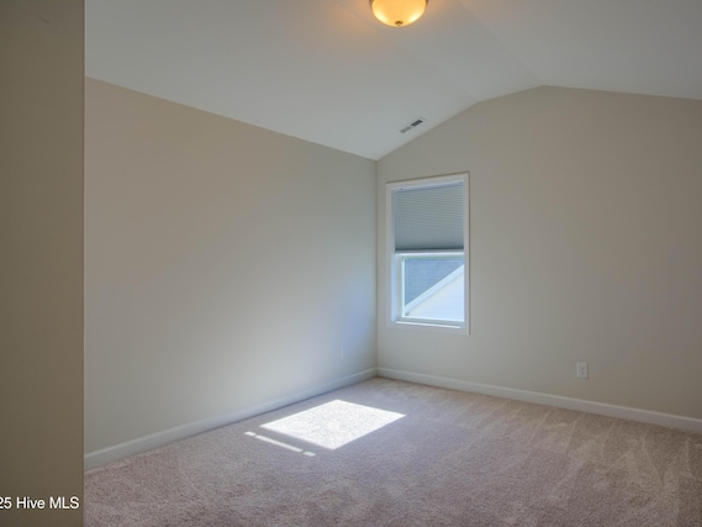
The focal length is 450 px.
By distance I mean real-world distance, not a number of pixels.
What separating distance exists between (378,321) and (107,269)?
2891 millimetres

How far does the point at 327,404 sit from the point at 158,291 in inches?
69.1

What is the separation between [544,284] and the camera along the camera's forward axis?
392 centimetres

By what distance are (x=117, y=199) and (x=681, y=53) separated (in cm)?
348

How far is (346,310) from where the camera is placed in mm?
4600

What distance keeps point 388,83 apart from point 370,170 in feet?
4.63

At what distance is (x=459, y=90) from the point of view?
3.97m

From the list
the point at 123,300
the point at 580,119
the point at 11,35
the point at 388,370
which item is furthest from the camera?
the point at 388,370

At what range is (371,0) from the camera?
8.39 ft

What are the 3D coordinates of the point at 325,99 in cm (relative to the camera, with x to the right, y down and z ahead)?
(-20, -131, 360)

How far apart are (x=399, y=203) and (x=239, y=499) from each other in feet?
11.0

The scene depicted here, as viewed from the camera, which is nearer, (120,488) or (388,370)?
(120,488)

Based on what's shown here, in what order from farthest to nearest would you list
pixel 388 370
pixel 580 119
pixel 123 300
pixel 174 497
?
pixel 388 370, pixel 580 119, pixel 123 300, pixel 174 497

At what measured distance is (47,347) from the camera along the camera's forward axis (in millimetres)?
1113

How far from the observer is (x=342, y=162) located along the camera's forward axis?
4554 millimetres

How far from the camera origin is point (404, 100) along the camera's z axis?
3898 mm

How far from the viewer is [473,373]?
4305mm

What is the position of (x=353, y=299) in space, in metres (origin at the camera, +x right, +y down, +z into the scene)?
(0.03, 0.37, 4.70)

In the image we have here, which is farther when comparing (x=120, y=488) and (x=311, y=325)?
(x=311, y=325)

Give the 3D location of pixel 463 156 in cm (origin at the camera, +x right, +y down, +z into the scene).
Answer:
(110, -105, 437)

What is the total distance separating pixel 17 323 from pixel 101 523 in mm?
1621

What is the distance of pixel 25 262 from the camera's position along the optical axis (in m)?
1.09
